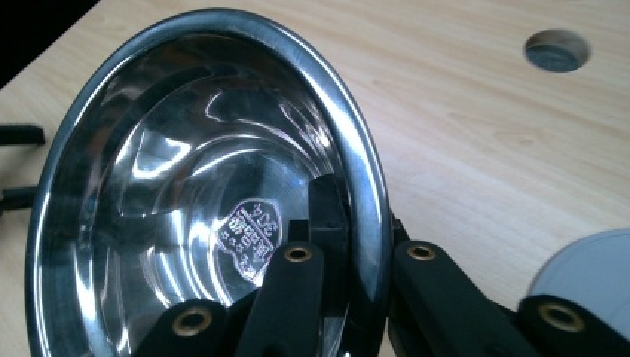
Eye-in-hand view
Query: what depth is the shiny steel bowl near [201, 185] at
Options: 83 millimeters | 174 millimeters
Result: 174 millimeters
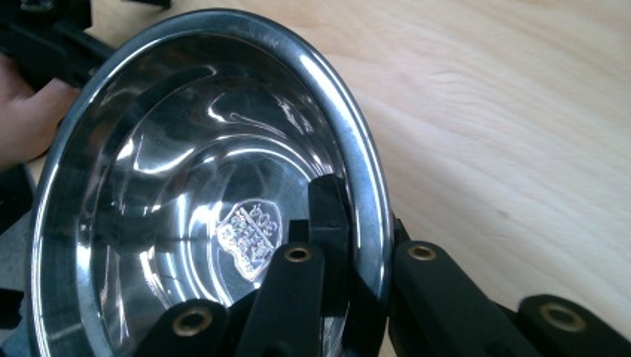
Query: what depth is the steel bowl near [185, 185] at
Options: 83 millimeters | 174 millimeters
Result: 174 millimeters
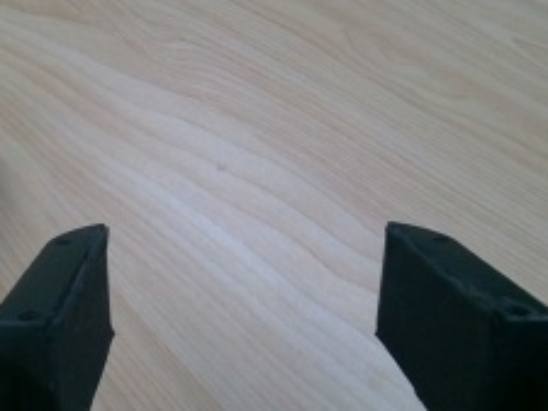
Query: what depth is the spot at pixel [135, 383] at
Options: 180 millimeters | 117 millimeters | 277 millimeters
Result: 180 millimeters
